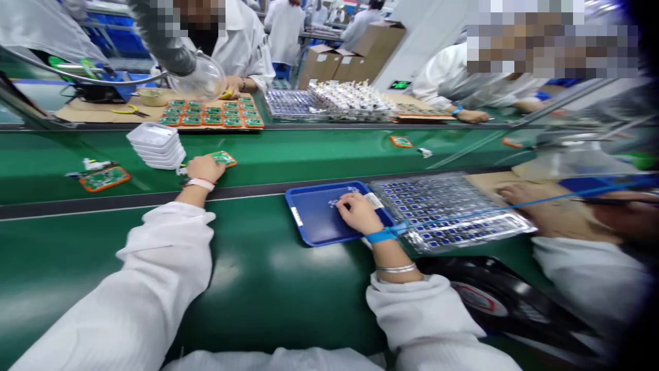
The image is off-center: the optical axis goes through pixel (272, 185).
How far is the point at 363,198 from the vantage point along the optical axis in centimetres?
34.8

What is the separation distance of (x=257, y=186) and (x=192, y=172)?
14.9cm

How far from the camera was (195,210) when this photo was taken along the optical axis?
284 millimetres

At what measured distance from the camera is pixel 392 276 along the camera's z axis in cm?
26.6

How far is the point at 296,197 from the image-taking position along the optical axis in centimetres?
37.0

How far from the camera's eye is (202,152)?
2.509ft

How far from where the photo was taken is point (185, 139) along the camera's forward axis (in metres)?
0.709

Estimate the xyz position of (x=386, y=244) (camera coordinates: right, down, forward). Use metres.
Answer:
(0.197, 0.136, 0.278)

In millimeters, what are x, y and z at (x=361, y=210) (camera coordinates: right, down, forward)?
(177, 67, 322)

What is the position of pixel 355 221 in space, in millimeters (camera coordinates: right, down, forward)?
(163, 96, 318)

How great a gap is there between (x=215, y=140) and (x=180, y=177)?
40.9cm

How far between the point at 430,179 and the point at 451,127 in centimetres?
72.0

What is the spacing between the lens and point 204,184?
0.317 m

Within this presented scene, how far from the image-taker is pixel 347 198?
0.372 m

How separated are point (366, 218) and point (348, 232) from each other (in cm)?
6.1

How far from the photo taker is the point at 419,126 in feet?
2.651
